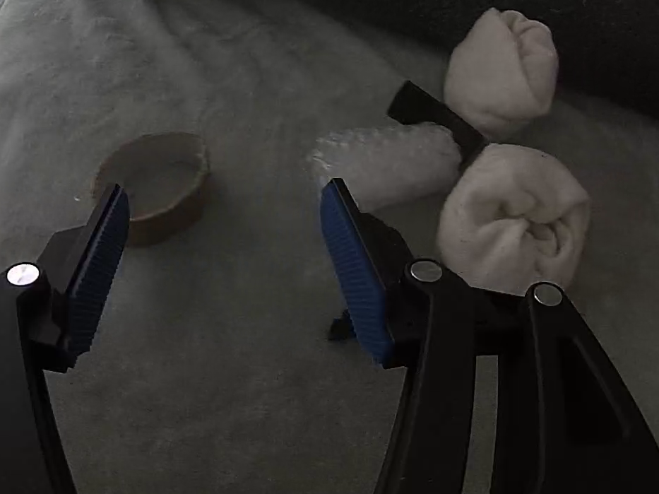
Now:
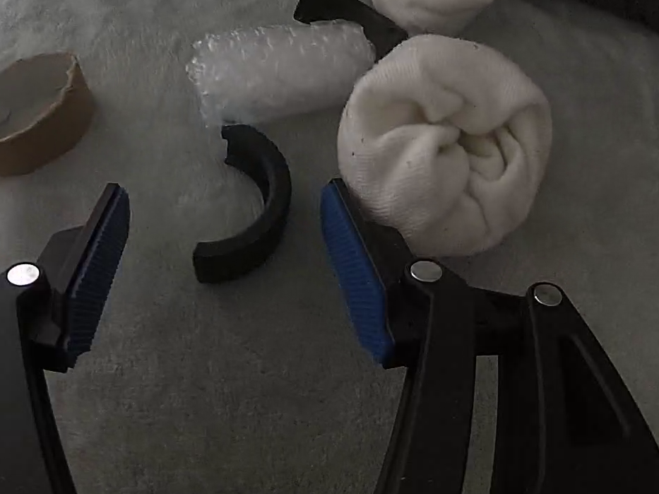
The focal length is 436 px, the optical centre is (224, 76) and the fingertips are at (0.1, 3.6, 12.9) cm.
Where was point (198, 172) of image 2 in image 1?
[318, 248]
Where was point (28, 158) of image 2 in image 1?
[155, 232]
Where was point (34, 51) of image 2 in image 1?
[146, 125]
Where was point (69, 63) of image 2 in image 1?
[199, 147]
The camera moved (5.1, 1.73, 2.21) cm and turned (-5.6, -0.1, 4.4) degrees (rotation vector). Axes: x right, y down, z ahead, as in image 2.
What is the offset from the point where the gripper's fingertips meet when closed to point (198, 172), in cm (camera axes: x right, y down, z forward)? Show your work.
In image 1: (318, 248)
Lens distortion: large, but it mostly cancels out here
Without the rotation = (318, 248) rotated by (5.6, 0.1, -4.4) degrees = (327, 193)
Disparity in x = 327 - 198 = 129 px
Pixels from centre = 327 - 224 = 103 px
Depth = (focal length * move right - pixels from centre * move ahead) / disparity = (436 * 5.1 - 103 * 2.21) / 129 = (2223.6 - 227.63) / 129 = 1995.97 / 129 = 15.5 cm
Right of the camera = (x - centre x) * depth / focal length = (198 - 224) * 15.5 / 436 = -0.9 cm
Down from the camera = (y - centre y) * depth / focal length = (172 - 76) * 15.5 / 436 = 3.4 cm
Offset = (right, down, depth) - fingertips = (-0.9, 3.4, 15.5) - (0.1, 3.6, 12.9) = (-1.0, -0.2, 2.6) cm
Between the fingers? no
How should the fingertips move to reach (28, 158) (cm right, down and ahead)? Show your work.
In image 1: (155, 232)
Lens distortion: too large to triangulate
Estimated depth: about 14.6 cm
Right of the camera: about -7.2 cm
Down from the camera: about 3.0 cm
Offset = (right, down, depth) - fingertips = (-7.2, 3.0, 14.6) - (0.1, 3.6, 12.9) = (-7.3, -0.6, 1.7) cm
Between the fingers? no
